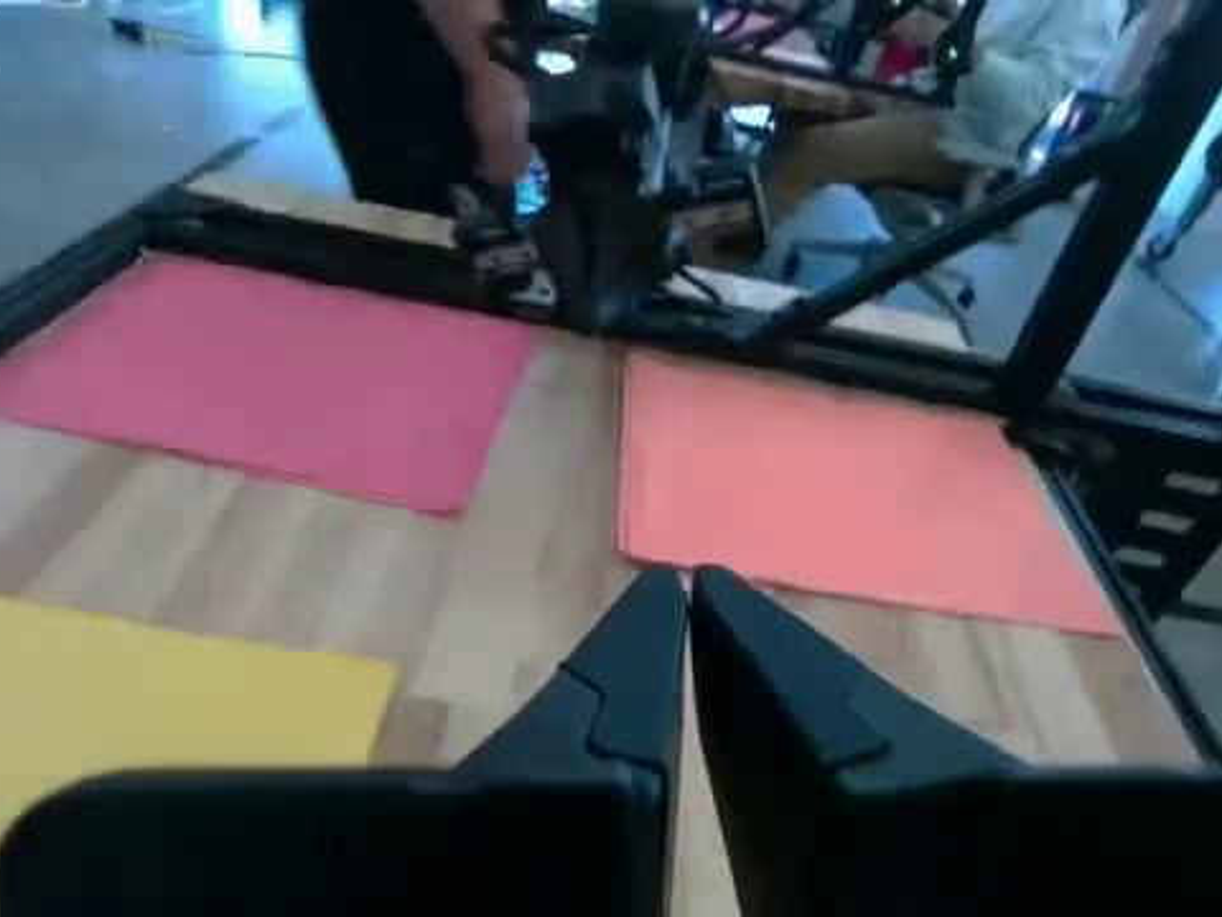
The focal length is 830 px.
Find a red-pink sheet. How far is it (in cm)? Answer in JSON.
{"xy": [324, 385], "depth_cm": 58.6}
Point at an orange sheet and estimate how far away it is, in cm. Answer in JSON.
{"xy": [846, 492], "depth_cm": 58.7}
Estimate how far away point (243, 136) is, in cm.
322.6
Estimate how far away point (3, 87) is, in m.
3.250
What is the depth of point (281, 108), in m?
3.608
